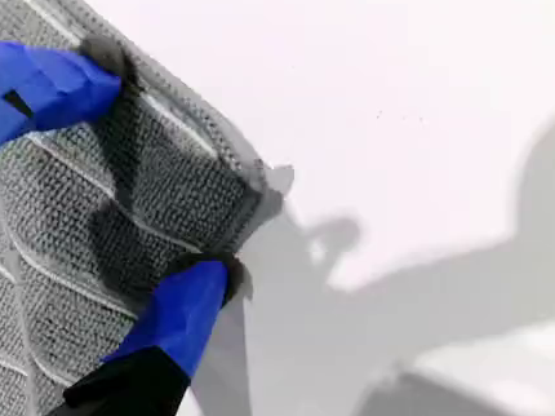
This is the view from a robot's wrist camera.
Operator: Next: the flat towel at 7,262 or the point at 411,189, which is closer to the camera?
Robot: The nearer one is the point at 411,189.
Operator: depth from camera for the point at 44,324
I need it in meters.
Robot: Looks like 0.154 meters.
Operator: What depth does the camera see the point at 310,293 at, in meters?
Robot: Maybe 0.134 meters.
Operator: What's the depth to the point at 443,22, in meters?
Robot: Looks like 0.110 meters.
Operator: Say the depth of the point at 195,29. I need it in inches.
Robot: That's 4.9 inches.
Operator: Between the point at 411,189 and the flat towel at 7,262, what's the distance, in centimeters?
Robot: 10.5 centimeters or so.
